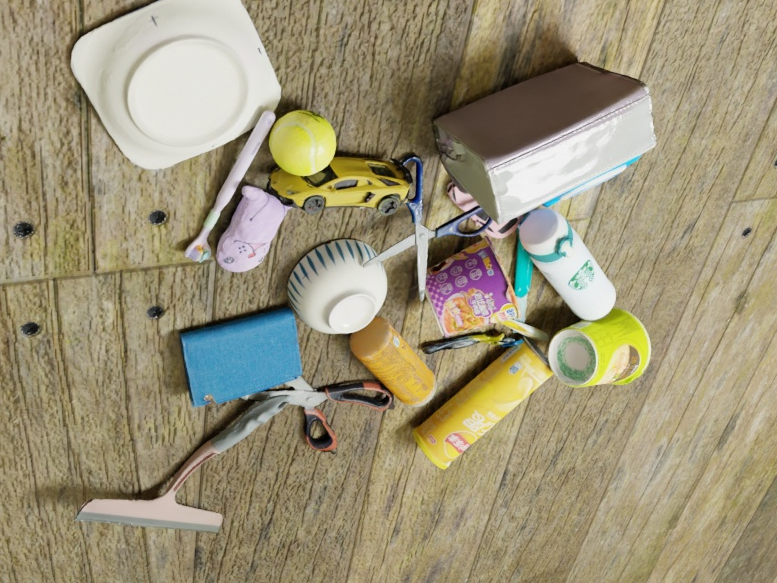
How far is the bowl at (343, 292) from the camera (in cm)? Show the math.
Edge pixels: (287, 286), (387, 286)
Physical span across the view ≈ 11.5 cm
Span in pixels = 387 − 287 = 100 px
Focal length ≈ 920 px
Depth = focal length × physical span / span in pixels = 920 × 11.5 / 100 = 105.8 cm
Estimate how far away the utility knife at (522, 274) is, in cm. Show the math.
Edge pixels: (517, 237), (522, 321)
Physical span across the view ≈ 11.2 cm
Span in pixels = √((522 − 517)² + (321 − 237)²) = 84 px
Depth = focal length × physical span / span in pixels = 920 × 11.2 / 84 = 122.7 cm
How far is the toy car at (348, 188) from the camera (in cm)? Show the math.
Edge pixels: (265, 185), (411, 184)
Physical span across the view ≈ 15.3 cm
Span in pixels = √((411 − 265)² + (185 − 184)²) = 146 px
Depth = focal length × physical span / span in pixels = 920 × 15.3 / 146 = 96.4 cm
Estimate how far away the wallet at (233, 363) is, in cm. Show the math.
Edge pixels: (186, 371), (298, 342)
Physical span across the view ≈ 13.5 cm
Span in pixels = √((298 − 186)² + (371 − 342)²) = 116 px
Depth = focal length × physical span / span in pixels = 920 × 13.5 / 116 = 107.1 cm
